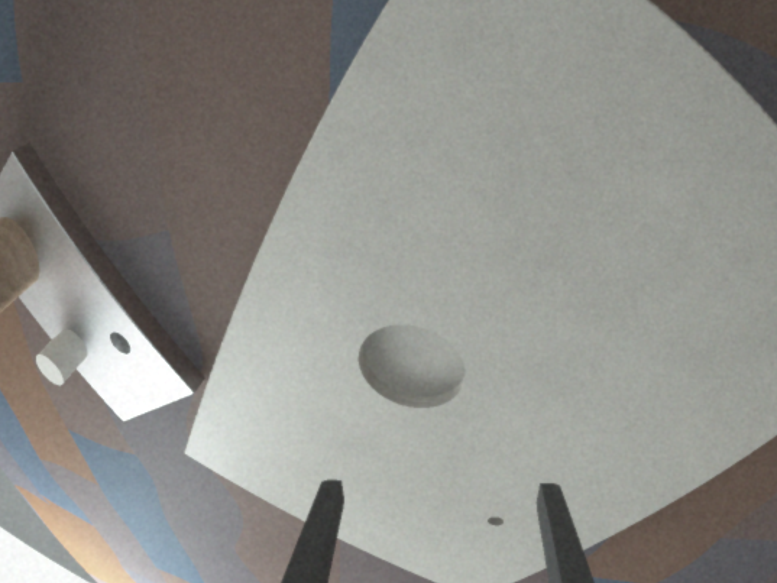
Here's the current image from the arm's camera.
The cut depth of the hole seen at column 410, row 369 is 0.5 cm.
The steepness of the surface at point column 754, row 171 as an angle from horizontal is 0 deg.
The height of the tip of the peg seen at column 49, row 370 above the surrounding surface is 1.7 cm.
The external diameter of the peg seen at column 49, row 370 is 1.6 cm.
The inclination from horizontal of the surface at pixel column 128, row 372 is 0 deg.
